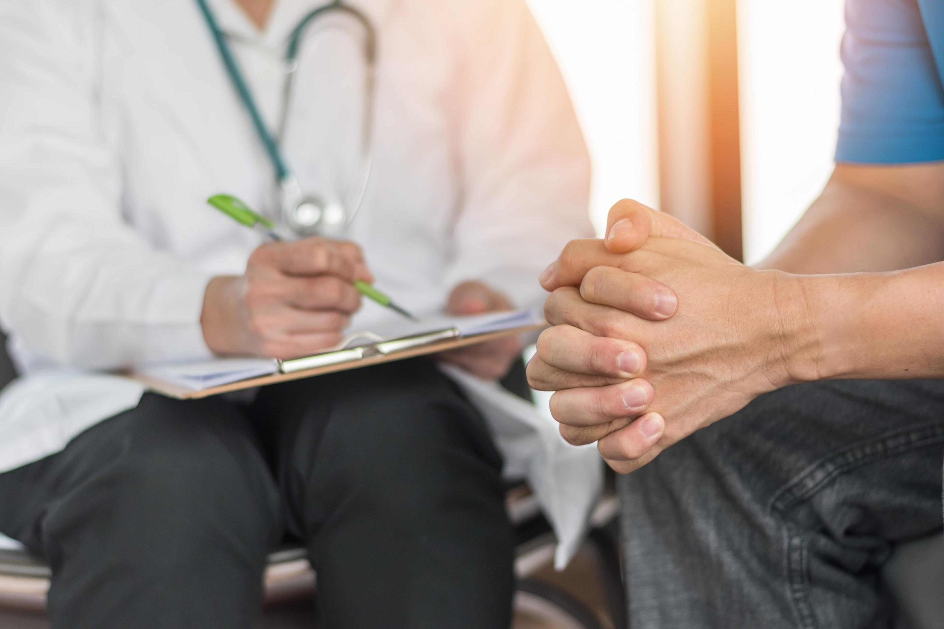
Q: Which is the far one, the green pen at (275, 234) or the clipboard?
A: green pen
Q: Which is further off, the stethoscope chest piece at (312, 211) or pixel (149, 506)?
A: stethoscope chest piece at (312, 211)
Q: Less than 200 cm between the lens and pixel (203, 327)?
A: yes
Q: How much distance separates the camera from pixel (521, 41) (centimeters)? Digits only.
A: 92.5
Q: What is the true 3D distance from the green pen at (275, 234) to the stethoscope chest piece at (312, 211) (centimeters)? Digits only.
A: 9.1
